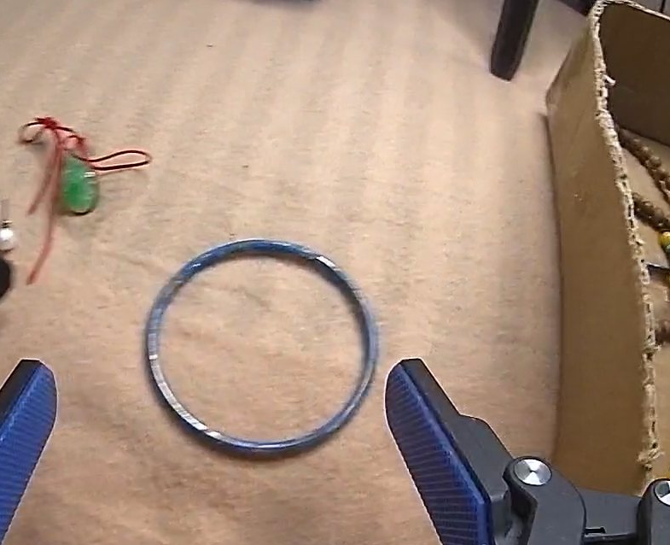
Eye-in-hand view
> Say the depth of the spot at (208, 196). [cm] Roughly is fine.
About 18 cm.
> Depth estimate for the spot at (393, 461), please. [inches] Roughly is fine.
About 6 in.
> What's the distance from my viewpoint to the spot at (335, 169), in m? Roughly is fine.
About 0.20 m.
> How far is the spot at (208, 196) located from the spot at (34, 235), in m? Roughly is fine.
About 0.07 m.
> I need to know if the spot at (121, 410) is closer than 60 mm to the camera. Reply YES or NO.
NO.
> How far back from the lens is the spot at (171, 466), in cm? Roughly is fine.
About 14 cm.
